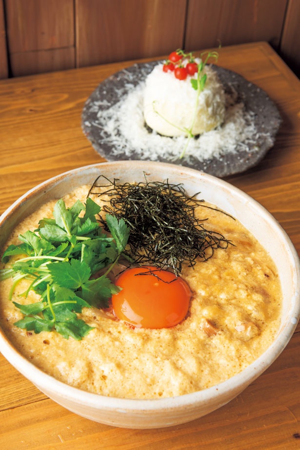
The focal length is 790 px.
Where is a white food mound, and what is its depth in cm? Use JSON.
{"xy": [182, 103], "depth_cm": 64.9}
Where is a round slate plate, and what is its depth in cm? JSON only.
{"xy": [208, 166], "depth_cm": 62.2}
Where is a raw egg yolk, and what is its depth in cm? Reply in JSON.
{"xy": [150, 297], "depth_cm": 49.2}
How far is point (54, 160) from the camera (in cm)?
64.1
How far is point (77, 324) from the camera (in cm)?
47.0
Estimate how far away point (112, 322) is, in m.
0.480
